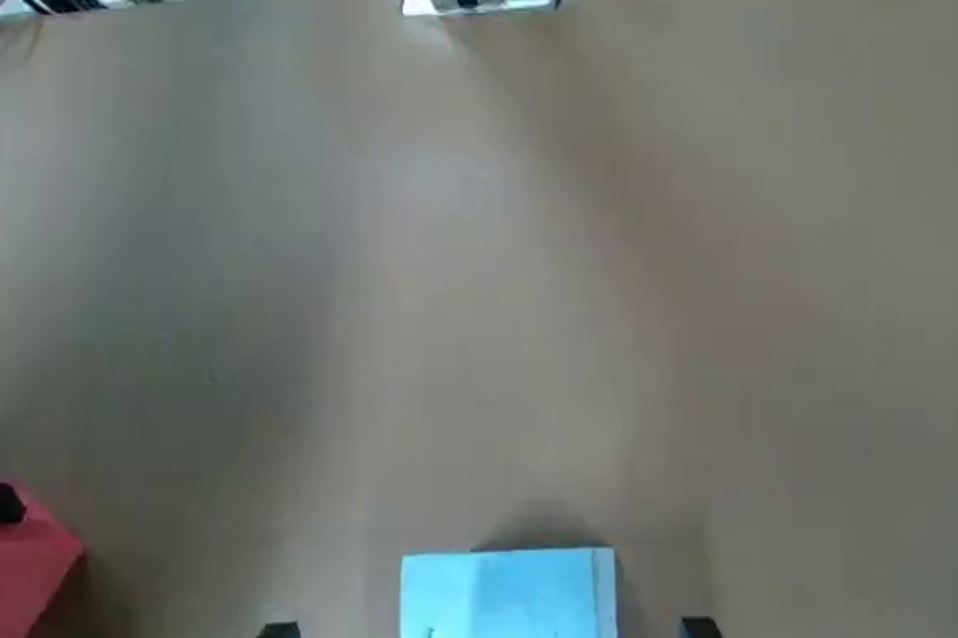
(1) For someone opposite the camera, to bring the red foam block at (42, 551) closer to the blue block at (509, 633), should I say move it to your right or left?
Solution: left
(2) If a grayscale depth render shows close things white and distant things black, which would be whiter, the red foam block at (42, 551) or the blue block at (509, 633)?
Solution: the blue block
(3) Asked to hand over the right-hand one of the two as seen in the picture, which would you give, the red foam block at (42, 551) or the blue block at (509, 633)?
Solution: the blue block
